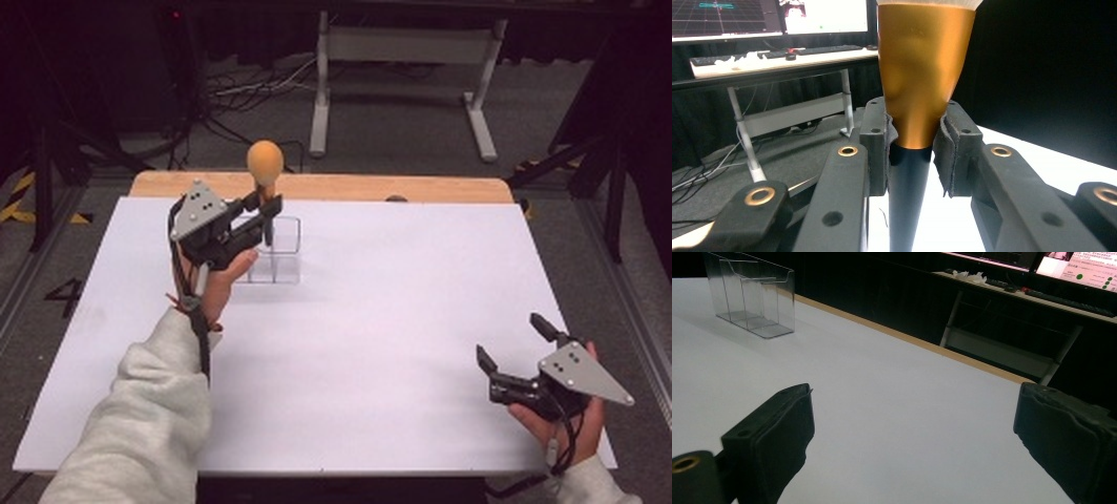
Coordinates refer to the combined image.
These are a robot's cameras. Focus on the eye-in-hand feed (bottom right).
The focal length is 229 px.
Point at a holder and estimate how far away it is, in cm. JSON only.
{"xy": [751, 299], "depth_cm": 32.9}
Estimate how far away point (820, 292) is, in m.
1.68
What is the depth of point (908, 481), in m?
0.19
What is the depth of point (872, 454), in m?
0.21
